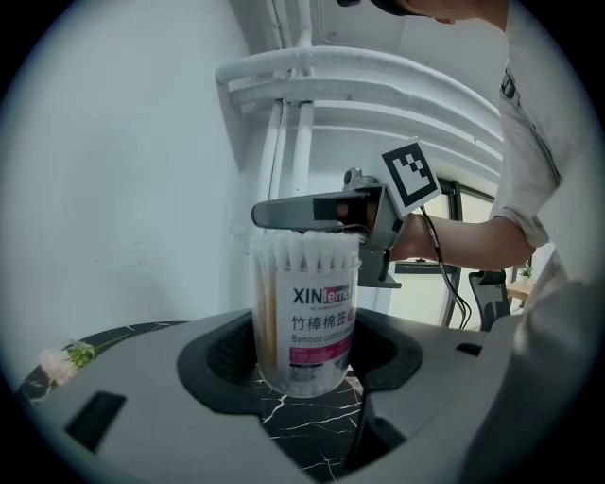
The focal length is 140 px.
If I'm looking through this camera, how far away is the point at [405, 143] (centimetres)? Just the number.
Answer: 10.0
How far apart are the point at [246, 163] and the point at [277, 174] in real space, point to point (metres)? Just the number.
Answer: 0.474
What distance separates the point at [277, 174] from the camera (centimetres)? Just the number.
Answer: 75.0
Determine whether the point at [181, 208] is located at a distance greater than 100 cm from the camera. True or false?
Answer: False
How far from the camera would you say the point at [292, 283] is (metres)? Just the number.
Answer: 0.058
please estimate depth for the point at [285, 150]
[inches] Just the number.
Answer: 31.1
